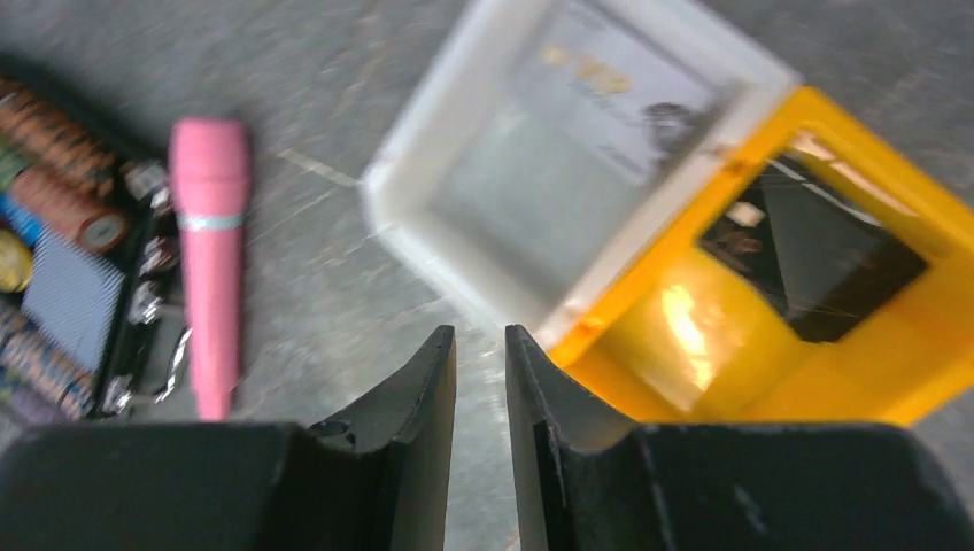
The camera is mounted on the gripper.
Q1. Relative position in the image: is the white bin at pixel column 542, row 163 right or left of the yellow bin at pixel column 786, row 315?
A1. left

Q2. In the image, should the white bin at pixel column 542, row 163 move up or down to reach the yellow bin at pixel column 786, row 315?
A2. down

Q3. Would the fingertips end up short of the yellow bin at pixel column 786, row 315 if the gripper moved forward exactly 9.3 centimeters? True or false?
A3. false

